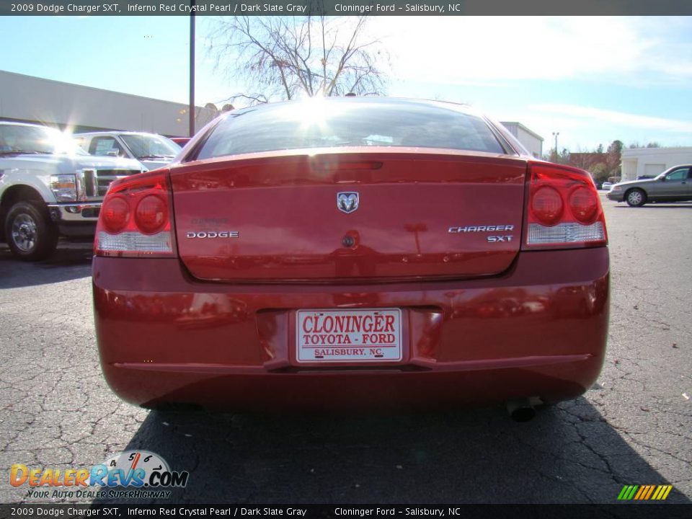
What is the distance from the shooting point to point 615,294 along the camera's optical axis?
557 centimetres

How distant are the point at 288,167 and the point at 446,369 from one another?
0.90 metres

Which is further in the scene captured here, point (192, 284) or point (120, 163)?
point (120, 163)

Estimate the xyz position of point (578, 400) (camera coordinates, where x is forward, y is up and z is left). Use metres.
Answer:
(2.98, -0.73, -1.20)

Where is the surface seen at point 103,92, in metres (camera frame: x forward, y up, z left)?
(30.86, 8.91, 12.95)

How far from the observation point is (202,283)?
2.07 meters

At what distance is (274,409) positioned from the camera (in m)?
2.09

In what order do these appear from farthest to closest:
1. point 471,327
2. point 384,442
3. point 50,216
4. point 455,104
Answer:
point 50,216 → point 455,104 → point 384,442 → point 471,327

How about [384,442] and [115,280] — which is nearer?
[115,280]

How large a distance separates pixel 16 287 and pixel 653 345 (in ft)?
19.3

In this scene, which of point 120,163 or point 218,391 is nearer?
point 218,391

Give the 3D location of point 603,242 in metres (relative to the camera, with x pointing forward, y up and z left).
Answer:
(2.20, 0.06, -0.98)

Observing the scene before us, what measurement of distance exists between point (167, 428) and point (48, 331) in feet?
6.91

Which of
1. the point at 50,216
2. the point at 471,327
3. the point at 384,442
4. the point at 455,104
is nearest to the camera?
the point at 471,327

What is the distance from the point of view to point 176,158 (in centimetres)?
254

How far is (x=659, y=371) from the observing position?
134 inches

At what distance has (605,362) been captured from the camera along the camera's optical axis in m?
3.55

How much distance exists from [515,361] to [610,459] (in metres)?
0.76

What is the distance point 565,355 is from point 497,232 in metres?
0.50

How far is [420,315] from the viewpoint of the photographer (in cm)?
198

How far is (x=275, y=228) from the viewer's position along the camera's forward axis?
6.68 feet

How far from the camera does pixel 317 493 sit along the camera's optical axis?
212 centimetres

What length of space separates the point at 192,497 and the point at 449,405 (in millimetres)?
994
